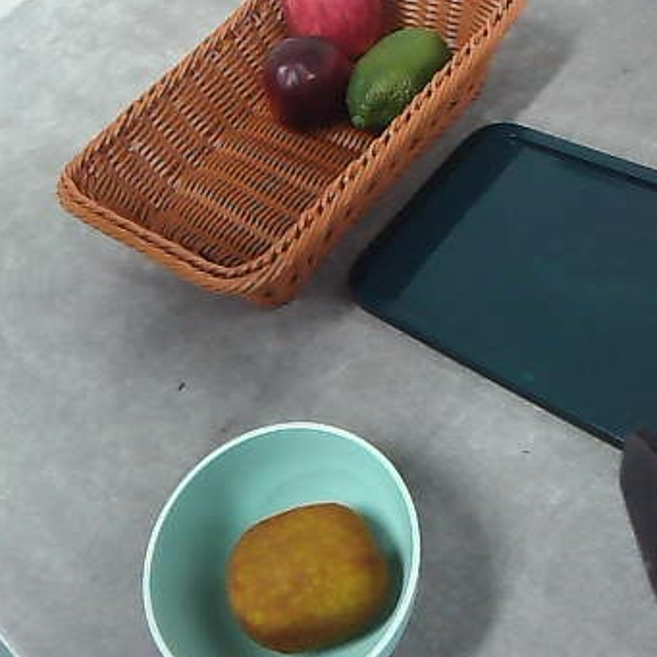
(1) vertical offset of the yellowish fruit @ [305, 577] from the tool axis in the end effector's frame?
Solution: down: 19.2 cm
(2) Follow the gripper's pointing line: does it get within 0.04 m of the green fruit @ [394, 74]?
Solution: no
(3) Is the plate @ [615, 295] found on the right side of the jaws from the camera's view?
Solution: yes
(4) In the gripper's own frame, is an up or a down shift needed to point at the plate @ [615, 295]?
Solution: down
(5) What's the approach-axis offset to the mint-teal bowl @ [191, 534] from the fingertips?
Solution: approx. 22.5 cm
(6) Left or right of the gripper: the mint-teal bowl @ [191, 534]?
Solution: left
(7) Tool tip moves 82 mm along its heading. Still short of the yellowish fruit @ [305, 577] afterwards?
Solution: yes
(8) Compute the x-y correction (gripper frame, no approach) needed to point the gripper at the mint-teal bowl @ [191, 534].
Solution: left: 5.2 cm, down: 19.7 cm
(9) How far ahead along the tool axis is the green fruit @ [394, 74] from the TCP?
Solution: approx. 44.2 cm
